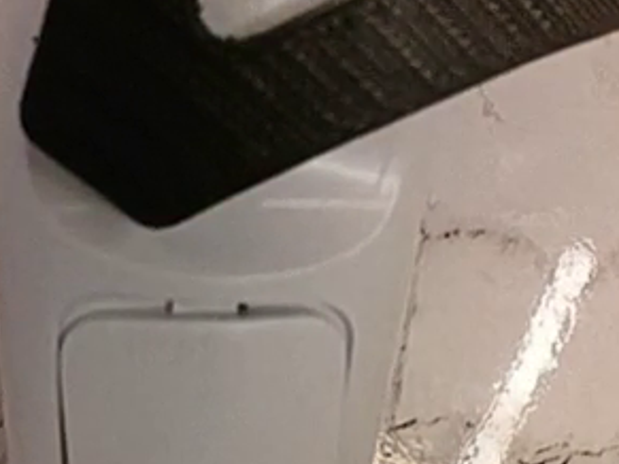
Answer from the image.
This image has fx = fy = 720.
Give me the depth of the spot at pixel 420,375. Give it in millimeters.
I'd say 149 mm.
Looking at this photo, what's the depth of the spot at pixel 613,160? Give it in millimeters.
Its depth is about 166 mm.
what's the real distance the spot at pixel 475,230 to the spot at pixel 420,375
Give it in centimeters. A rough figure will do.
Estimated: 3 cm.
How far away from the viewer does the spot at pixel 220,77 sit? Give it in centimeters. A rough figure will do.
It's about 5 cm away.
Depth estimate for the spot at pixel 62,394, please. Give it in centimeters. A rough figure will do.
It's about 6 cm away.
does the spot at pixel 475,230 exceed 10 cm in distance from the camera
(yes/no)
yes
